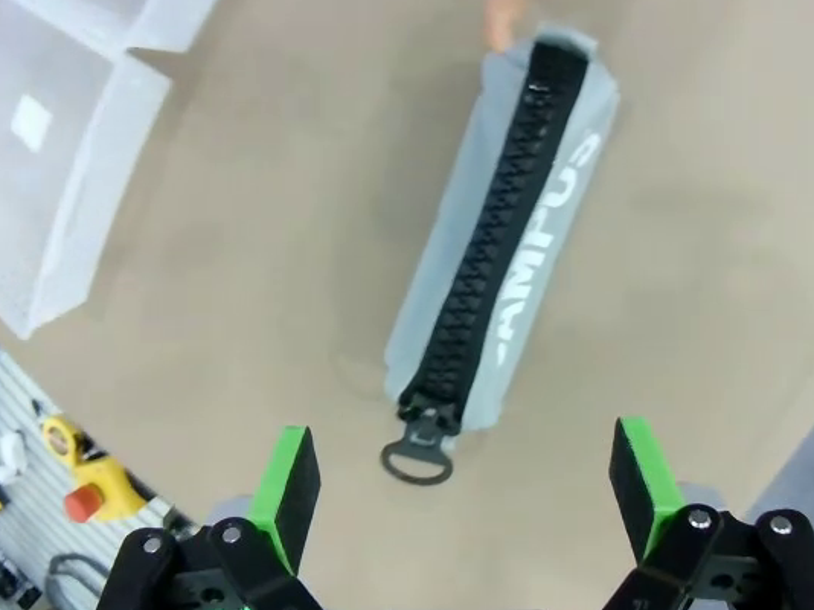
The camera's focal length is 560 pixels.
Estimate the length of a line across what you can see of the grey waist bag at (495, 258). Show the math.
True span ~ 7.4 cm
Edges: (431, 236), (549, 277)
Span in the image = sqrt((549 - 431)**2 + (277 - 236)**2) = 125 px
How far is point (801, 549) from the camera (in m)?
0.078
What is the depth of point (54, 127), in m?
0.360
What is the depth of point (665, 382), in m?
0.333
